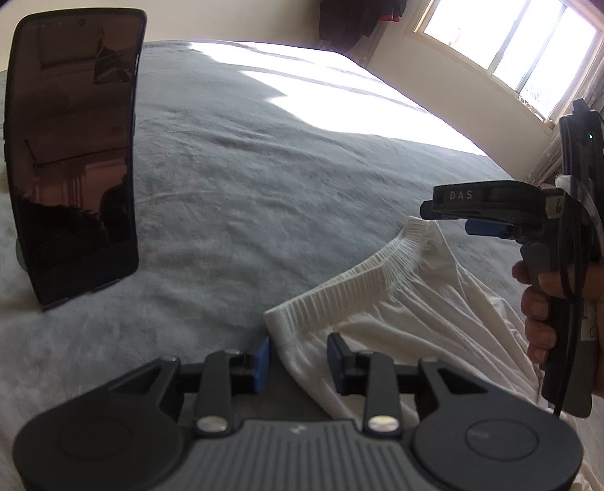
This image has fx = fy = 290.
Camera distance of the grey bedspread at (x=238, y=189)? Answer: 9.8 inches
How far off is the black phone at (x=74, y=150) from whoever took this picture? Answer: 4.3 inches
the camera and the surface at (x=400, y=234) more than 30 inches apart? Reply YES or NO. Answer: NO
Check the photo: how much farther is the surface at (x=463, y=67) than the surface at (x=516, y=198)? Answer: 63.2 inches
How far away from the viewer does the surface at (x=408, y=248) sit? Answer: 10.5 inches
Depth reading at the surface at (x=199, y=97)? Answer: 14.7 inches
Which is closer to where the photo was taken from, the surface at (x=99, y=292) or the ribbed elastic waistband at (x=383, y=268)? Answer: the surface at (x=99, y=292)
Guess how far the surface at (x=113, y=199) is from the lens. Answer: 5.5 inches
